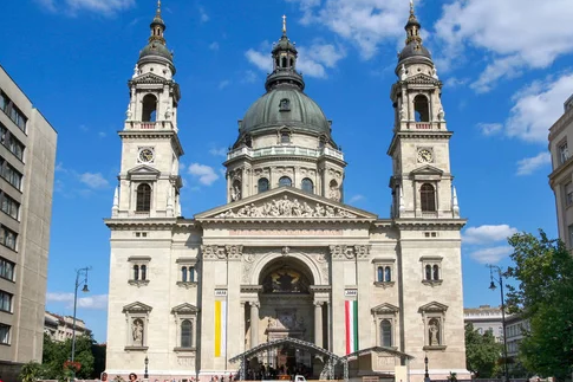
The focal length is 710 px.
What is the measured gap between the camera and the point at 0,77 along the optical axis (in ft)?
186

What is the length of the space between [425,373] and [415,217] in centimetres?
1387

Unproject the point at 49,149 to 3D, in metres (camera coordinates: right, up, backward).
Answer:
(-22.72, 3.95, -68.15)

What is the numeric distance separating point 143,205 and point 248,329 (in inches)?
585

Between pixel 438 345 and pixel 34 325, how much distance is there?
118ft

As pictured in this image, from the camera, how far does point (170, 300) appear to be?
6273cm

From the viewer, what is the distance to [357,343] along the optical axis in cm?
5989

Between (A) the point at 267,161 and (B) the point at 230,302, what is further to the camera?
(A) the point at 267,161

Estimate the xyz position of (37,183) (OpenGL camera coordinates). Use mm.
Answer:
(-22604, 640, -64512)

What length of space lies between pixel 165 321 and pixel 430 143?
29170 mm

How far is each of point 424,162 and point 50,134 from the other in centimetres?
3588

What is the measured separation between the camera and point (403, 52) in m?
70.9

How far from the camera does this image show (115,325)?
202 ft

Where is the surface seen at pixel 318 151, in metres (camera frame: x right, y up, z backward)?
(3.53, 4.31, -78.74)

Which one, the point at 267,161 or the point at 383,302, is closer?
the point at 383,302

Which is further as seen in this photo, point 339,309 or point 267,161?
point 267,161

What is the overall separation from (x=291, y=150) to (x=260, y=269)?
18864 mm

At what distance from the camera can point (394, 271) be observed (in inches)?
2490

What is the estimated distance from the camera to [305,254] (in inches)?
2474

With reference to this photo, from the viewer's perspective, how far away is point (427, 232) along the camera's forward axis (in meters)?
63.7

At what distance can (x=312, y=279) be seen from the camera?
2533 inches
